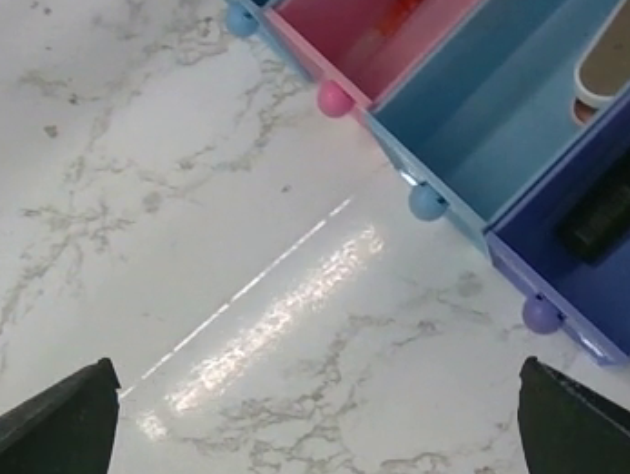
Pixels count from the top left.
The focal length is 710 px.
Is the camera closer to pixel <574, 202> than to pixel <66, 275>?
1: Yes
2: No
1: Yes
the depth at pixel <425, 117>?
1: 14.1 inches
2: 26.5 inches
3: 49.8 inches
1: 14.1 inches
From where this photo was taken, how far away is pixel <603, 224>?
1: 13.0 inches
2: 6.6 inches
1: 13.0 inches
Tell me how far into the scene pixel <275, 31> sits, measured from the camera.
1: 14.0 inches
2: 6.5 inches
1: 14.0 inches
Tell me the distance from the viewpoint to pixel <4, 153>.
1: 7.4 inches
2: 18.7 inches
3: 11.7 inches
2: 18.7 inches
Distance from pixel <4, 153> to pixel <478, 260>?
1: 43.1 inches
2: 6.7 inches
3: 12.4 inches
4: 23.2 inches
3: 12.4 inches
Find the depth of pixel <478, 260>.
1: 25.4 inches
2: 14.3 inches
2: 14.3 inches
